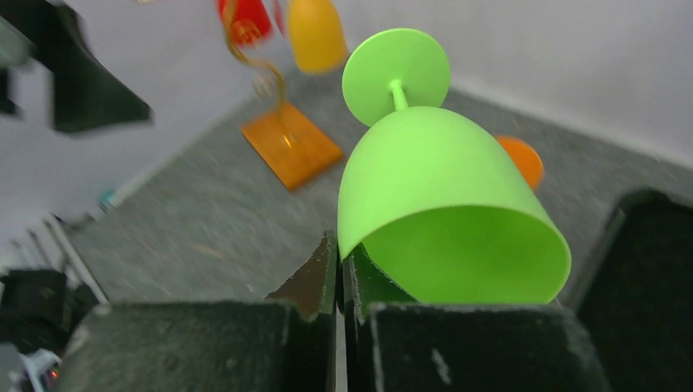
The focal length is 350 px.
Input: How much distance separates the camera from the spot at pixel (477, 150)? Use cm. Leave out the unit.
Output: 12.5
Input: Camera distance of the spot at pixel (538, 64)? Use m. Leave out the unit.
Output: 0.596
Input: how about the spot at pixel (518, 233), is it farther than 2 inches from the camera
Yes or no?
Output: yes
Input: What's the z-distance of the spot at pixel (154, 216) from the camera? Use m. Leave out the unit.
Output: 0.649
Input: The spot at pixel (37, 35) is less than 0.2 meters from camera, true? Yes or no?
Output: no
